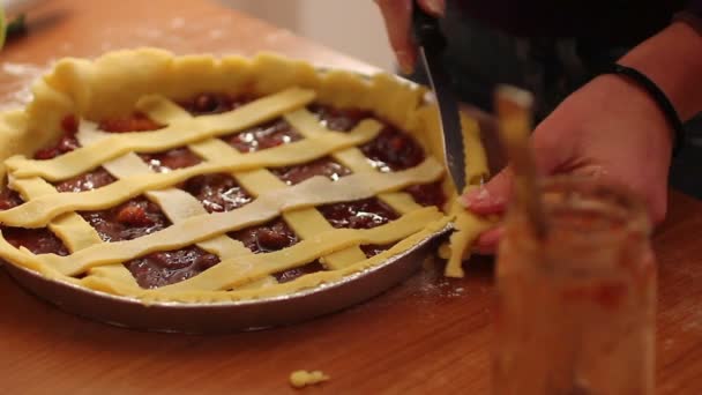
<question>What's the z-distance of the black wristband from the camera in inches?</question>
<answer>Roughly 30.9 inches.</answer>
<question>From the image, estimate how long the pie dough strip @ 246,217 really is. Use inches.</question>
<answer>Roughly 9.9 inches.</answer>
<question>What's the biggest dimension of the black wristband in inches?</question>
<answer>Roughly 2.2 inches.</answer>
